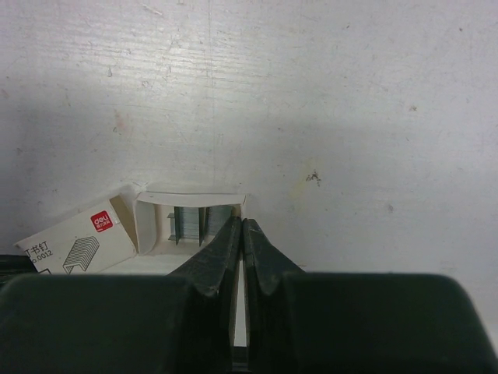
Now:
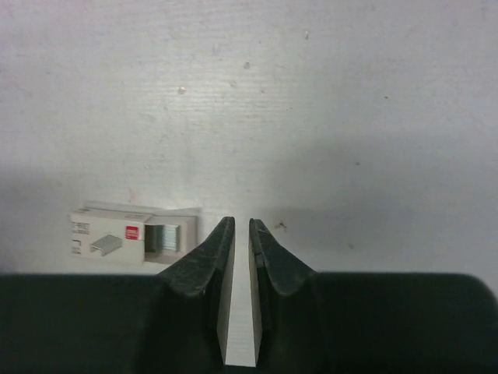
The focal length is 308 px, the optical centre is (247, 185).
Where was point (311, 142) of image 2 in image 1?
[365, 75]
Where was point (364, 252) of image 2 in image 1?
[404, 214]
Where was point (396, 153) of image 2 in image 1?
[458, 99]
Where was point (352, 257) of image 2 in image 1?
[390, 220]
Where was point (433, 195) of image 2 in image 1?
[487, 154]
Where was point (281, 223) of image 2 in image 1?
[314, 174]
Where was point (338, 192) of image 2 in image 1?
[387, 140]
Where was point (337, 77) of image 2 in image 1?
out of view
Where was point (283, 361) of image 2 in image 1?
on the gripper
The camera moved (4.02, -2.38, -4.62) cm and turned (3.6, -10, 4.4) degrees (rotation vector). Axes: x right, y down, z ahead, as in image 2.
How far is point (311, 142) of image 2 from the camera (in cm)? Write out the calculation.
Match in image 1: (365, 75)
Lens distortion: small
With the camera's turn undone = (365, 75) rotated by (-3.6, 10, -4.4) degrees = (419, 77)
Shift in x = 419 − 311 = 108 px
Pixels from centre = 419 − 247 = 172 px
Depth = (focal length × move right − pixels from centre × move ahead) / shift = (308 × 4.02 − 172 × (-4.62)) / 108 = (1238.16 − (-794.64)) / 108 = 2032.8 / 108 = 18.8 cm
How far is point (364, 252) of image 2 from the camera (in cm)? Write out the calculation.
Match in image 1: (404, 214)
Lens distortion: small
With the camera's turn undone = (404, 214) rotated by (-3.6, 10, -4.4) degrees = (484, 222)
Shift in x = 484 − 364 = 120 px
Pixels from centre = 484 − 247 = 237 px
Depth = (focal length × move right − pixels from centre × move ahead) / shift = (308 × 4.02 − 237 × (-4.62)) / 120 = (1238.16 − (-1094.94)) / 120 = 2333.1 / 120 = 19.4 cm
